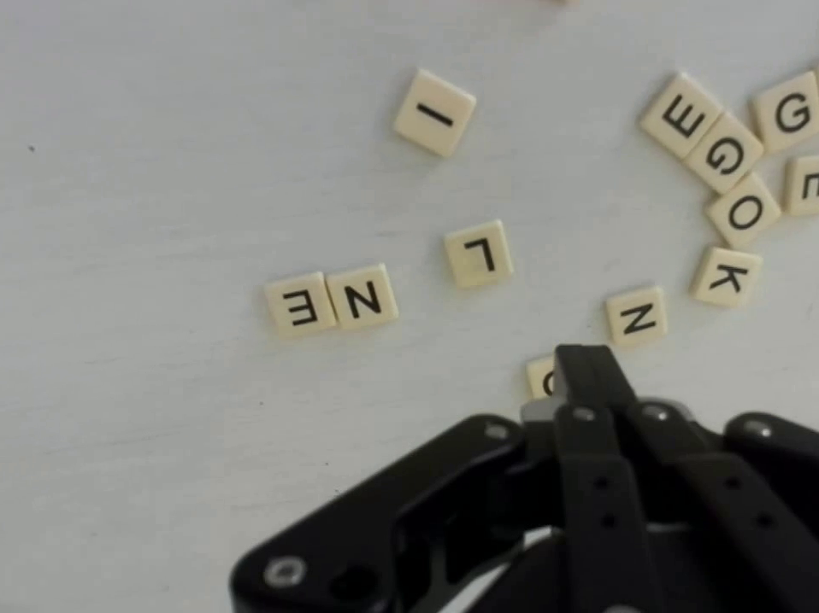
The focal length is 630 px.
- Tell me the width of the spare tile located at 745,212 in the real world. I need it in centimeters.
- 2.0 centimeters
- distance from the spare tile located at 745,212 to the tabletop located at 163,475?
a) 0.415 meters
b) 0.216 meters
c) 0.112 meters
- b
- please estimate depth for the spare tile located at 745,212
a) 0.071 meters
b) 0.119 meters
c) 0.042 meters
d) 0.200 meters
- d
